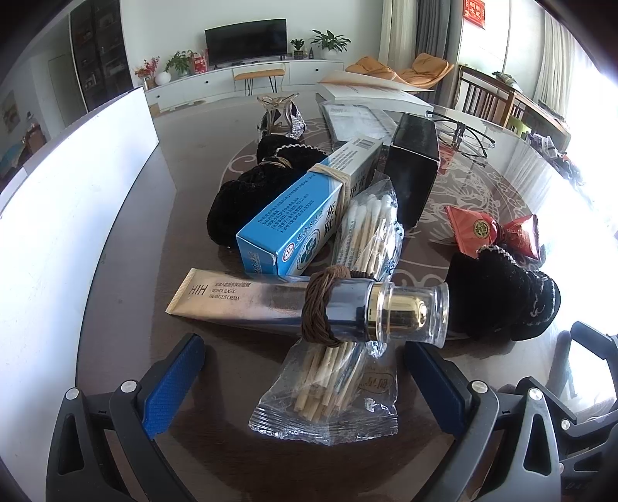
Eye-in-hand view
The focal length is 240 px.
### Is the spot at 457,304 in front of the spot at 433,393, as seen from the camera?
nope

### Is the spot at 194,259 in front of the spot at 307,295, as seen from the camera?
nope

### Find out if the spot at 461,303 is farther than 200 millimetres from the camera
nope

### Please determine how far apart the spot at 433,393 and the spot at 457,304 are.
~47 millimetres

### Checking: how far is the spot at 238,399 from my camera right now?
~99 millimetres

### depth of the spot at 414,420
~90 millimetres

### Straight-line distance, the spot at 307,295 to the spot at 238,399?
~66 millimetres

